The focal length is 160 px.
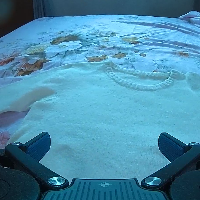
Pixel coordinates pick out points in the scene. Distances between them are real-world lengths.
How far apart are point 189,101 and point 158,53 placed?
0.23m

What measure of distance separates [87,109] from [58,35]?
0.55 m

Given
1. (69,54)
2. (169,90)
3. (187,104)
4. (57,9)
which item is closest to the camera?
(187,104)

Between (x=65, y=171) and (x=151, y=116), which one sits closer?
(x=65, y=171)

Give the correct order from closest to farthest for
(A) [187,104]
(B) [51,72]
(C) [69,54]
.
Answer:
1. (A) [187,104]
2. (B) [51,72]
3. (C) [69,54]

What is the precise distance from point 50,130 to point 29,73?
0.831 feet

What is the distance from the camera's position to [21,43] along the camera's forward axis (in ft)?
2.24

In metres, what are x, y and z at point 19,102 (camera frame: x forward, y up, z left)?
(0.316, -0.006, 0.169)

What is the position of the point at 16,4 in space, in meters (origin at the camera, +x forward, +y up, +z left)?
(1.780, 1.307, 1.181)

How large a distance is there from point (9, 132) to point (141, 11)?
177.6cm

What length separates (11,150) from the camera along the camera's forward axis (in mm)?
79

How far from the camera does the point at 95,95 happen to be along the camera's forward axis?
12.31 inches

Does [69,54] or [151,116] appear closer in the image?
[151,116]

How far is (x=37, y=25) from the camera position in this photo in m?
0.96

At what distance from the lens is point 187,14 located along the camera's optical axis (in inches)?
34.04

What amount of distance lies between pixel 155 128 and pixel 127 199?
20.8cm

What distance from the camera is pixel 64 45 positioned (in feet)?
1.86

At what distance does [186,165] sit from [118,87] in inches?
10.73

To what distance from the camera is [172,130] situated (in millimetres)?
236

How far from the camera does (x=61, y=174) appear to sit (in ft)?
0.63

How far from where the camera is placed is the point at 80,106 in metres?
0.29

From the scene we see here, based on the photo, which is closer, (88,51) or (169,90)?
(169,90)

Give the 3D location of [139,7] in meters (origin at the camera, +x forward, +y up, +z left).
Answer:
(1.555, 1.005, -0.424)
